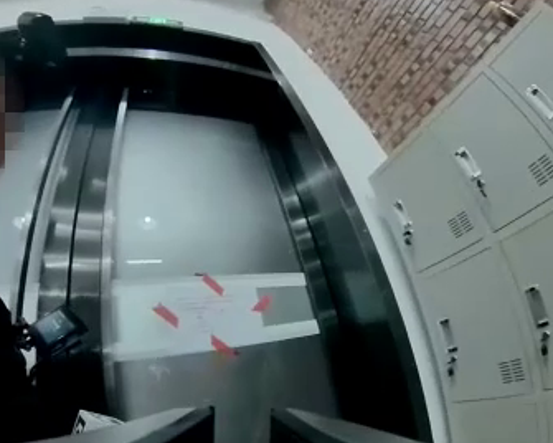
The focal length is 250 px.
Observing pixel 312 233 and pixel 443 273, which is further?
pixel 312 233

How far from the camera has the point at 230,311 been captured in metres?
0.716

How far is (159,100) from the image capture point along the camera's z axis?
1266 mm

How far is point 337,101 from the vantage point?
167.7cm

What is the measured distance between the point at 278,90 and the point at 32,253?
1365 mm

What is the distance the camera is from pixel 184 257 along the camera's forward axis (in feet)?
2.516

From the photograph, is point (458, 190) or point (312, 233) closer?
point (458, 190)

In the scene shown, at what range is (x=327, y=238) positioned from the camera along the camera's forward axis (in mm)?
964

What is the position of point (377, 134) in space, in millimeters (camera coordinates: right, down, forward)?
(610, -545, 1526)

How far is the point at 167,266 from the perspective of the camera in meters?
0.721

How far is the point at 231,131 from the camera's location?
4.310 ft

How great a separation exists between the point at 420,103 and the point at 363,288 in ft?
3.584

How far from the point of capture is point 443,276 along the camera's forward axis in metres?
0.707

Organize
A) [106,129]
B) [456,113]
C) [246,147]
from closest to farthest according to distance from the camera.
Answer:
[456,113], [106,129], [246,147]

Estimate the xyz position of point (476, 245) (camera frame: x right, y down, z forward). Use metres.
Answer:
(0.574, 0.037, 0.631)

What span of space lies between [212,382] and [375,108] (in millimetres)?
1704

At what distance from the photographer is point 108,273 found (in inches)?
24.54

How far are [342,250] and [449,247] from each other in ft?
1.156

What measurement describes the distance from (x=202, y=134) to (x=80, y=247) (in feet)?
2.569

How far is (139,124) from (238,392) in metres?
1.192

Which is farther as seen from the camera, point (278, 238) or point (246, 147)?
point (246, 147)

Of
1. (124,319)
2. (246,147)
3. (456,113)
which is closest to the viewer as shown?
(124,319)

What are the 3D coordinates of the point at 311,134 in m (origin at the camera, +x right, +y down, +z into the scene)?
(0.153, -0.383, 1.123)
